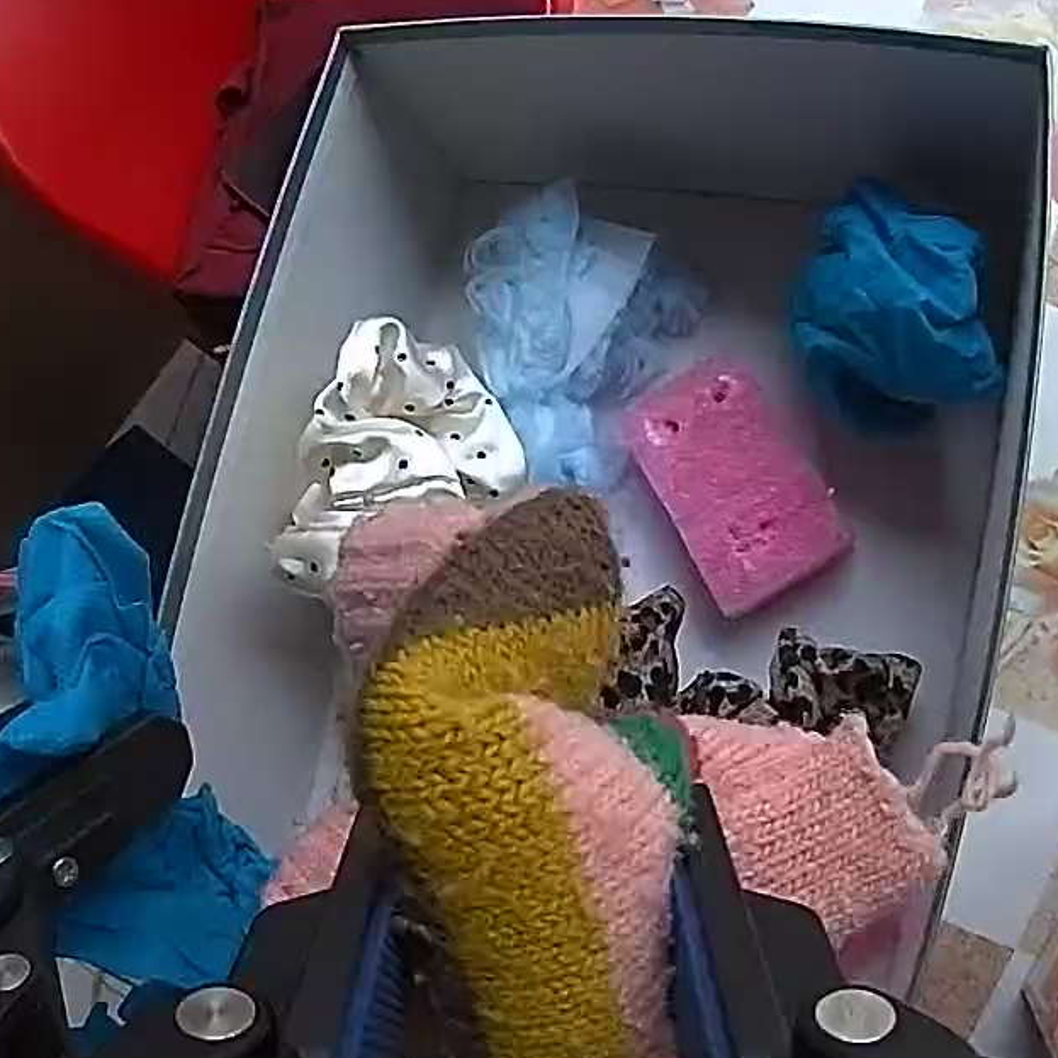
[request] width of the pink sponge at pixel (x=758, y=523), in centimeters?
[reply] roughly 4.1 cm
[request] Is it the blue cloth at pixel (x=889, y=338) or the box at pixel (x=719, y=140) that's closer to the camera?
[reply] the blue cloth
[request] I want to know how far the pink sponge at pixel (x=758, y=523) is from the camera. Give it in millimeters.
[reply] roughly 295 mm
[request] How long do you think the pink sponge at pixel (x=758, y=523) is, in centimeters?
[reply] roughly 7.2 cm
